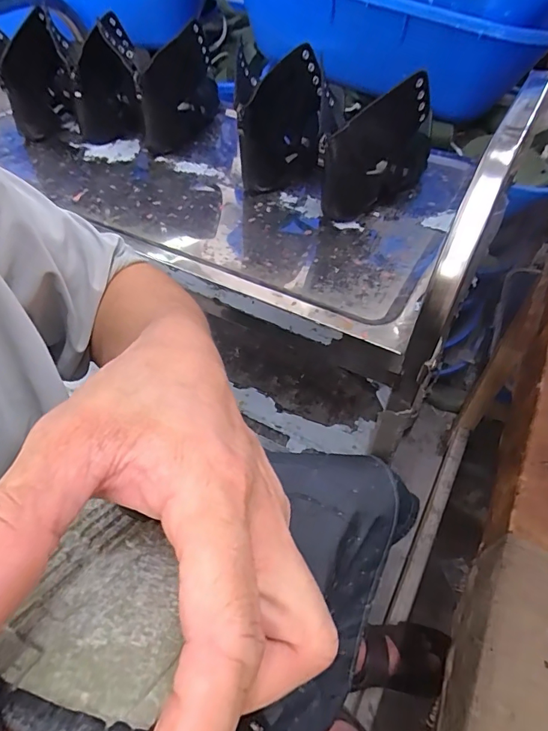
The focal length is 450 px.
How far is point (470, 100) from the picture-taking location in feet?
2.732

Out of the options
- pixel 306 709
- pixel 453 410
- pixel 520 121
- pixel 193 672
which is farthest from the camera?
pixel 453 410

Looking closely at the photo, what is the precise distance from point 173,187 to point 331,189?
9.64 inches

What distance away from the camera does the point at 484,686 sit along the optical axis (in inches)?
11.51

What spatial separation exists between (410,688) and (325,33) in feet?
3.575

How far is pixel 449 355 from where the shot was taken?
1.136m

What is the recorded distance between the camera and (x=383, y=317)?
17.99 inches

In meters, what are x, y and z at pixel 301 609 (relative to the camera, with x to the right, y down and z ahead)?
(0.008, 0.068, 0.125)

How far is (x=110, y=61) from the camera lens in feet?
2.157

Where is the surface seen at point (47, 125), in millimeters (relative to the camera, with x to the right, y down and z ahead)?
(-373, -396, 741)

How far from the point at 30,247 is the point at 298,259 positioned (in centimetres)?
32.5

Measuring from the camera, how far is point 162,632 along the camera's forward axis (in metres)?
0.124

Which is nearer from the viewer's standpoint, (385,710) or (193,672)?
(193,672)

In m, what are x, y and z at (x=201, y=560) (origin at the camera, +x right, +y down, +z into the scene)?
(-0.018, 0.048, 0.110)

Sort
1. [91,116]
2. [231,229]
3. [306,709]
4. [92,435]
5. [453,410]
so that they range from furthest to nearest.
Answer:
[453,410], [91,116], [231,229], [306,709], [92,435]

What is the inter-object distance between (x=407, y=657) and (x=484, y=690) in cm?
52.0

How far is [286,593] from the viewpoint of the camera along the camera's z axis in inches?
4.96

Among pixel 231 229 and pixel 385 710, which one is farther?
pixel 385 710

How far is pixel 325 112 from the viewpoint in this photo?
594mm

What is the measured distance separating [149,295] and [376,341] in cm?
22.3

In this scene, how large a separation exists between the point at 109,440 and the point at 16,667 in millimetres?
63

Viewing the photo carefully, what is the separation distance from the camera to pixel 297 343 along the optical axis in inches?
19.52

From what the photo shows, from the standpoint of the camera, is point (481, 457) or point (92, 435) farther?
point (481, 457)
